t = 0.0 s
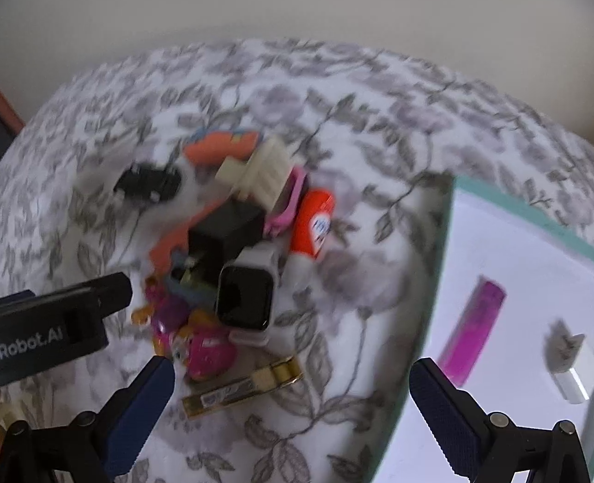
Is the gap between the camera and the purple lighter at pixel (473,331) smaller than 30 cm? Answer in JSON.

{"result": true}

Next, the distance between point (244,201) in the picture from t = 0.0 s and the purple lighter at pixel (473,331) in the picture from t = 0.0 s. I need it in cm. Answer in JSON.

{"result_cm": 18.3}

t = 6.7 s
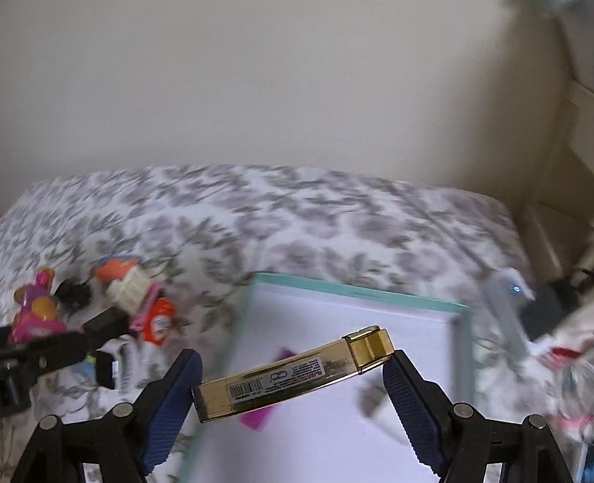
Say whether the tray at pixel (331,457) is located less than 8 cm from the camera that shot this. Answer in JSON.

{"result": false}

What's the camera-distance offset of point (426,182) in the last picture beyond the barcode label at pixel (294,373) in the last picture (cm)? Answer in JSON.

{"result_cm": 37.5}

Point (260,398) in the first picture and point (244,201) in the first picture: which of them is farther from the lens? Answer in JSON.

{"result": "point (244,201) in the first picture"}

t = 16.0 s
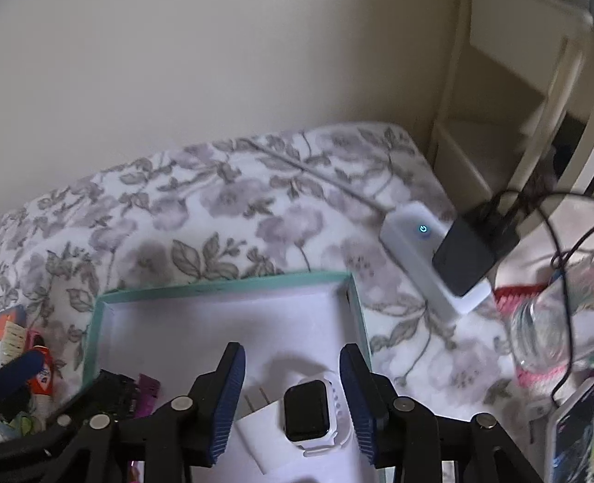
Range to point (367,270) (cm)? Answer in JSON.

{"result_cm": 25.3}

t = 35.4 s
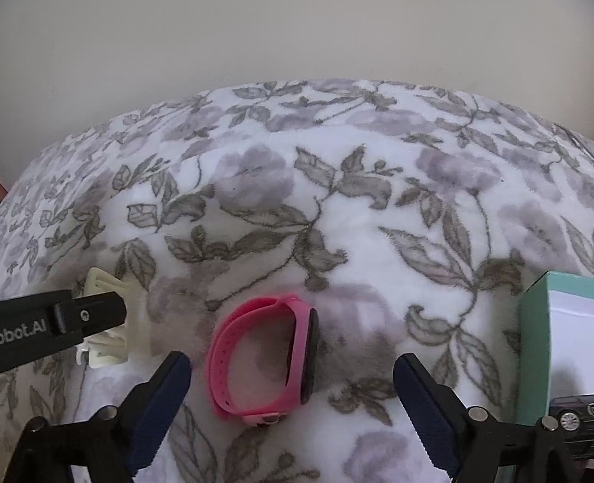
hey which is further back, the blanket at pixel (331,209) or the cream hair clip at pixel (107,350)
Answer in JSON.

{"result": "blanket"}

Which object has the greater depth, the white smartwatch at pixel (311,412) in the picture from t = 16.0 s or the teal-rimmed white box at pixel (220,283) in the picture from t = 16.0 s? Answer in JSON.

{"result": "teal-rimmed white box"}

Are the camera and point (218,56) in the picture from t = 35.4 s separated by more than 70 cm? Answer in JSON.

{"result": false}

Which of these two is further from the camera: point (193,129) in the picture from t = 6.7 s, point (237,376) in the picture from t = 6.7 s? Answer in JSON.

{"result": "point (193,129) in the picture from t = 6.7 s"}

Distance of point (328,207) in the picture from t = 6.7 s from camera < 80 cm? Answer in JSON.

{"result": true}

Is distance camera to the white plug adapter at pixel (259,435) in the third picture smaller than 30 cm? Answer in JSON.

{"result": true}

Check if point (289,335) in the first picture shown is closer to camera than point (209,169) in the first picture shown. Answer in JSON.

{"result": true}

